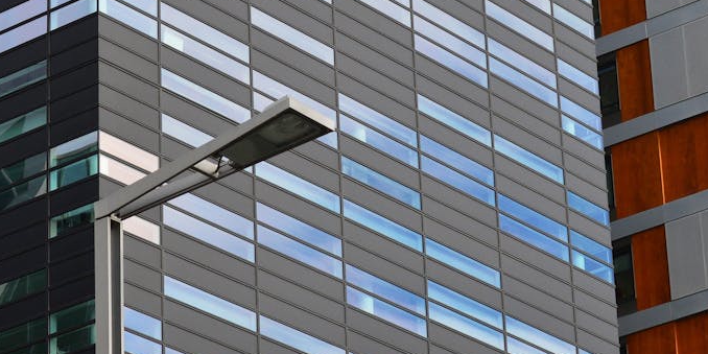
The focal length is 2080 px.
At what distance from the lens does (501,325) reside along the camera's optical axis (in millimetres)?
66984

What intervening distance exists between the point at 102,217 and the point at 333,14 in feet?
135

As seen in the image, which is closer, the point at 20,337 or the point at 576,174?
the point at 20,337

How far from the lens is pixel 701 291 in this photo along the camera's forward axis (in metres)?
74.1

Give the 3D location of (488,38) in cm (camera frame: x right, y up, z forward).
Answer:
(462, 478, 7162)

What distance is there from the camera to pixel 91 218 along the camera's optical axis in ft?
184

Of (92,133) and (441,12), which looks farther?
(441,12)

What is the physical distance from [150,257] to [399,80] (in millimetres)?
13668

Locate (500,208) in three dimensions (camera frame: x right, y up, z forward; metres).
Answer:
(4.86, -1.04, 69.00)

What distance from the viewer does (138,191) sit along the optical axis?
23947mm

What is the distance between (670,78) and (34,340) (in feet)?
103

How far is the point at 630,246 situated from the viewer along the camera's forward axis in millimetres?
77227

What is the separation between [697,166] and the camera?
76.3m

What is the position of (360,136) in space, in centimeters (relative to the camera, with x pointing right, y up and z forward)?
(21, 126, 6469)

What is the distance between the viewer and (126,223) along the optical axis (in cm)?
5581

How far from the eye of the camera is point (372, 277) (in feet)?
207

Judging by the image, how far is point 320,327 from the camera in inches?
2379

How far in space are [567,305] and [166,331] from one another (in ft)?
60.8

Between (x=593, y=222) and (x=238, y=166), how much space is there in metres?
49.2

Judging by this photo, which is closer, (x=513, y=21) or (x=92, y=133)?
(x=92, y=133)

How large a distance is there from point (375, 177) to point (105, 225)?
40222 millimetres
